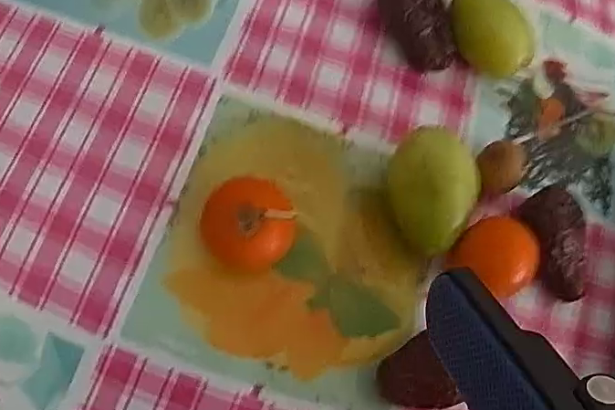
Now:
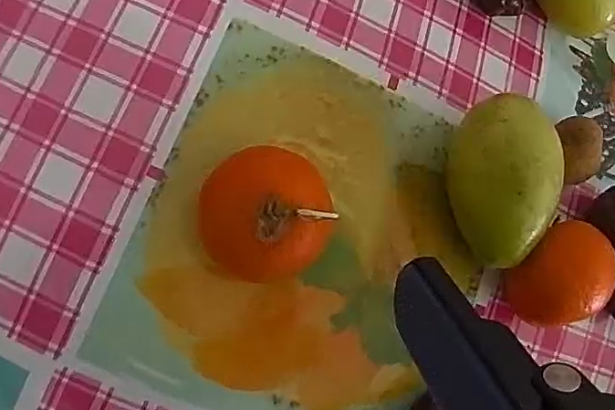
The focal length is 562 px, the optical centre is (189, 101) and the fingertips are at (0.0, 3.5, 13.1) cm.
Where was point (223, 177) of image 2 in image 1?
[215, 199]
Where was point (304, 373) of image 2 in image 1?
[290, 343]
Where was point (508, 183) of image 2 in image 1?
[426, 190]
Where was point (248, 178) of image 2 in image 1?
[231, 196]
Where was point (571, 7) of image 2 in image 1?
[490, 58]
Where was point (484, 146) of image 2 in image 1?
[408, 165]
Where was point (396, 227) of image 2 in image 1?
[353, 234]
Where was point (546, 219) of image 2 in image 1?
[465, 216]
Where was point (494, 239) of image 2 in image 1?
[423, 234]
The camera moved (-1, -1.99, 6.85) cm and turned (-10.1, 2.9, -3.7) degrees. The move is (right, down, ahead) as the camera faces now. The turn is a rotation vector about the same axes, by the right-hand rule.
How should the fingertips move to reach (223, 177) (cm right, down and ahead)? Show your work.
Match in image 1: (215, 199)
Lens distortion: small
With the camera's turn undone = (215, 199) rotated by (10.1, -2.9, 3.7) degrees = (183, 99)
Shift in y = 99 - 177 = -78 px
Pixels from centre = 99 - 101 = -2 px
Depth = (focal length * move down - pixels from centre * move ahead) / shift = (562 * (-1.99) - (-2) * 6.85) / (-78) = (-1118.38 - (-13.7)) / (-78) = -1104.68 / (-78) = 14.2 cm
Right of the camera = (x - centre x) * depth / focal length = (223 - 189) * 14.2 / 562 = 0.9 cm
Down from the camera = (y - centre y) * depth / focal length = (177 - 101) * 14.2 / 562 = 1.9 cm
Offset = (right, down, depth) - fingertips = (0.9, 1.9, 14.2) - (0.0, 3.5, 13.1) = (0.9, -1.6, 1.1) cm
Is that point where the fingertips would close? no
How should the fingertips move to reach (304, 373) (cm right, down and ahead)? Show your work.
Match in image 1: (290, 343)
Lens distortion: large, but it mostly cancels out here
With the camera's turn undone = (290, 343) rotated by (10.1, -2.9, 3.7) degrees = (244, 236)
Shift in y = 236 - 373 = -137 px
Pixels from centre = 236 - 101 = 135 px
Depth = (focal length * move down - pixels from centre * move ahead) / shift = (562 * (-1.99) - 135 * 6.85) / (-137) = (-1118.38 - 924.75) / (-137) = -2043.13 / (-137) = 14.9 cm
Right of the camera: about 3.4 cm
Down from the camera: about 8.0 cm
Offset = (right, down, depth) - fingertips = (3.4, 8.0, 14.9) - (0.0, 3.5, 13.1) = (3.4, 4.5, 1.8) cm
Is that point where the fingertips would close? no
